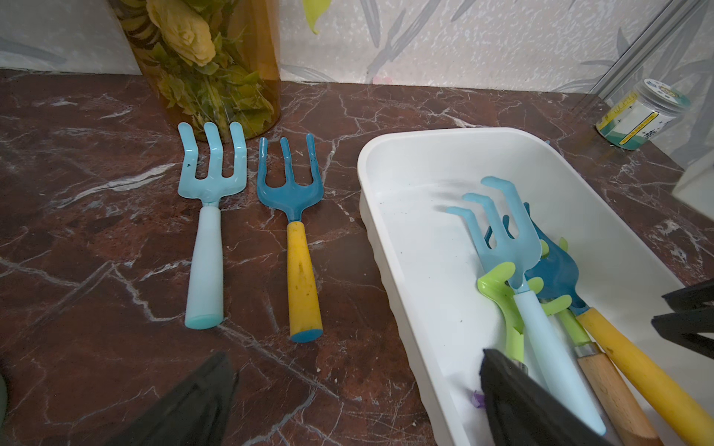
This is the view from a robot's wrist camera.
[request] Sighting down the gripper, is the yellow handle at (306, 322) within 4 cm of that line?
[reply] No
[request] gripper-frame offset to the wooden handle at (636, 432)?
[reply] Right by 21.8 cm; down by 13.7 cm; forward by 4.1 cm
[request] How far in front of the tool tip does the yellow handle at (306, 322) sit along the gripper's axis, ignoring sideways offset?
[reply] 7.6 cm
